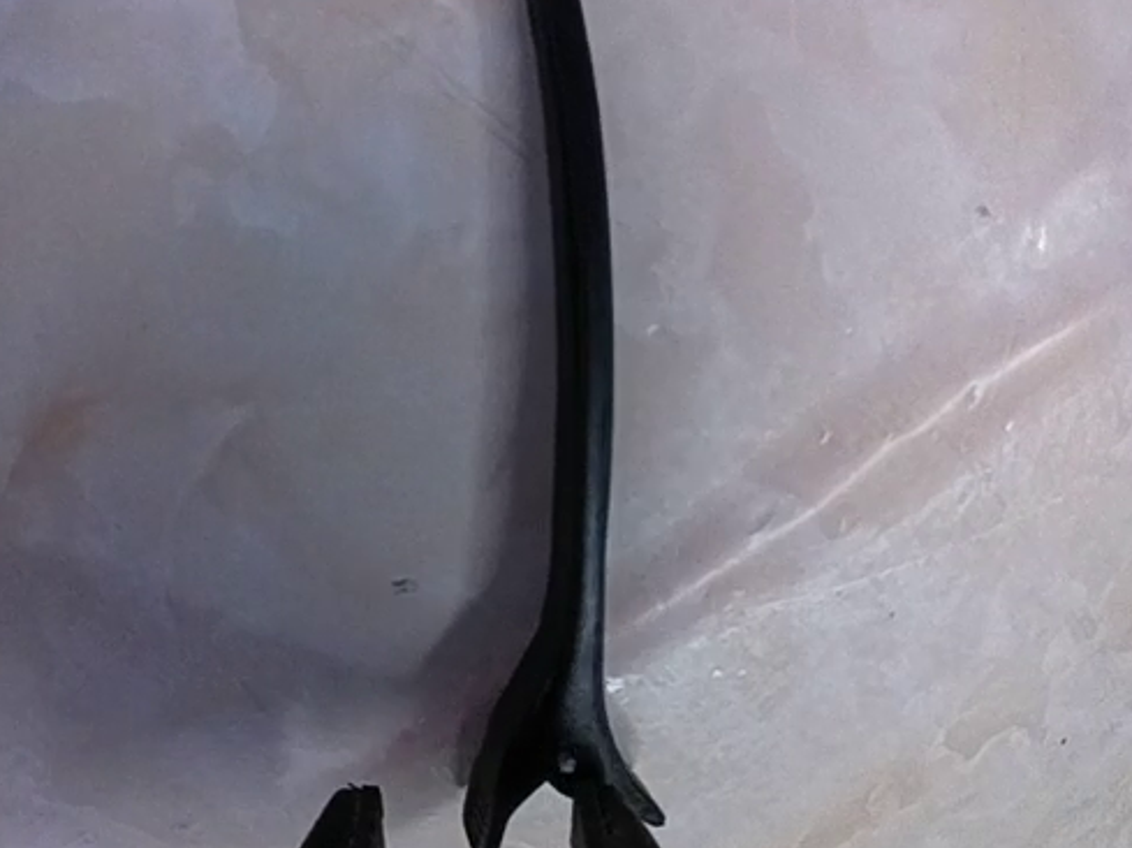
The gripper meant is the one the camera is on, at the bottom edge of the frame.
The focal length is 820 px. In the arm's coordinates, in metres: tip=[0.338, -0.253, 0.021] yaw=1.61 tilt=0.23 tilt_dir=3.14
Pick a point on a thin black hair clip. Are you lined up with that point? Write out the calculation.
Thin black hair clip: pixel (577, 323)
Spot straight below the gripper: (475, 769)
Gap right in the image ≈ 0.012 m
Gap up in the image ≈ 0.061 m
Image right, in the arm's axes = (cos(yaw), sin(yaw)) = (cos(1.61), sin(1.61)) = (-0.039, 0.999)
Image up, in the arm's axes = (-sin(yaw), cos(yaw)) = (-0.999, -0.039)
Move = gap right × image right + gap up × image up = 0.012 × (-0.039, 0.999) + 0.061 × (-0.999, -0.039) = (-0.061, 0.010) m
Target = tip + move = (0.338, -0.253) + (-0.061, 0.010) = (0.277, -0.243) m
Length of the move = √((-0.061)² + 0.010²) = 0.062 m
Lined up (within 0.02 m)? 0.062 ≥ 0.02, so no
